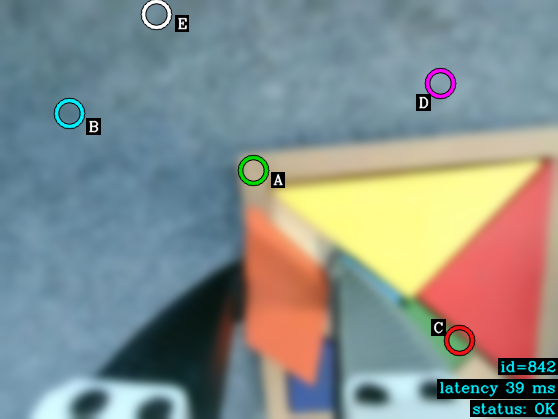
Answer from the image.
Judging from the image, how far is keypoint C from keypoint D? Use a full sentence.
The distance from keypoint C to keypoint D is 9.9 cm.

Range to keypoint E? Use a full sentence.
Keypoint E lies at roughly 13.6 cm from the camera.

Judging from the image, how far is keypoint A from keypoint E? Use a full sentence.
The distance from keypoint A to keypoint E is 6.3 cm.

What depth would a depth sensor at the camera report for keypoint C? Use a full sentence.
From where the picture was taken, keypoint C is about 15.7 cm away.

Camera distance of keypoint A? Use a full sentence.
In camera coordinates, keypoint A has a depth of 14.0 cm.

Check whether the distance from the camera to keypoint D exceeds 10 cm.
yes

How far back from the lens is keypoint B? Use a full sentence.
Keypoint B lies at roughly 14.4 cm from the camera.

